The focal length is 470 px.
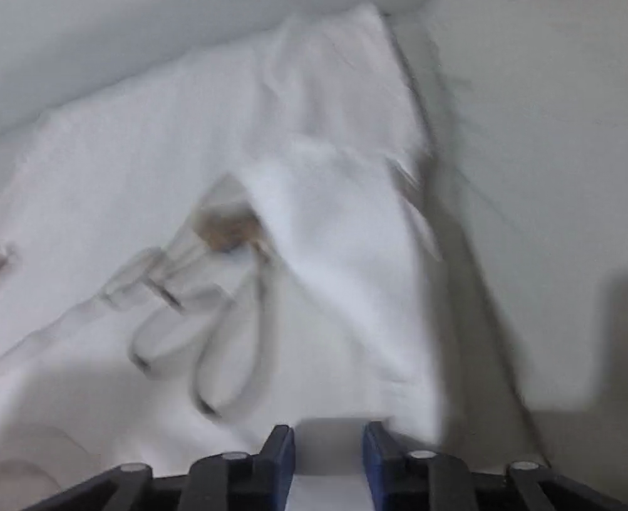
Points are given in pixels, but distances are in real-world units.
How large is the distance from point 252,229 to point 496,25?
0.909 ft

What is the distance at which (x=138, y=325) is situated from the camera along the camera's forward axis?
241 millimetres

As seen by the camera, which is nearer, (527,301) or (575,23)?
(527,301)

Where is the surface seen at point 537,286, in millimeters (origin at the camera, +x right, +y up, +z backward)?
(105, -12, -201)

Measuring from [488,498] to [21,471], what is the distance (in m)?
0.221

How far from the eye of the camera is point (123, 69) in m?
0.575

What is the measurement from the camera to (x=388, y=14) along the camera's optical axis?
50.5 centimetres

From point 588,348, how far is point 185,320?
0.636 feet

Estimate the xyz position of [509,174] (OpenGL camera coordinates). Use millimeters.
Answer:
(114, 51, -254)

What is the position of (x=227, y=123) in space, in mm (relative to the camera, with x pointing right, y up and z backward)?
(-75, 117, -393)

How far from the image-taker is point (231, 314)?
22.8 centimetres

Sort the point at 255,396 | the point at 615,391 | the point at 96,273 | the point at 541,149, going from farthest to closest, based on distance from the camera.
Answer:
the point at 96,273 > the point at 541,149 > the point at 255,396 > the point at 615,391

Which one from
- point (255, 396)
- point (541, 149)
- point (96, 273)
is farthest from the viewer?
point (96, 273)

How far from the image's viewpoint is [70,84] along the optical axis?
1.945ft

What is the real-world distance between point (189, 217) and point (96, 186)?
0.455ft

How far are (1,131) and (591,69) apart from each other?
2.665 feet

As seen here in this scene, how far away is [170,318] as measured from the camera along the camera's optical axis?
23.7 centimetres

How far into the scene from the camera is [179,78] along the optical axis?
504mm

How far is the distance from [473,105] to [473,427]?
242 mm

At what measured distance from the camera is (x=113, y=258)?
29.9cm

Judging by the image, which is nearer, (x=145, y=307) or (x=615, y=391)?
(x=615, y=391)

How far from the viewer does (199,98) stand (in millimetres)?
449
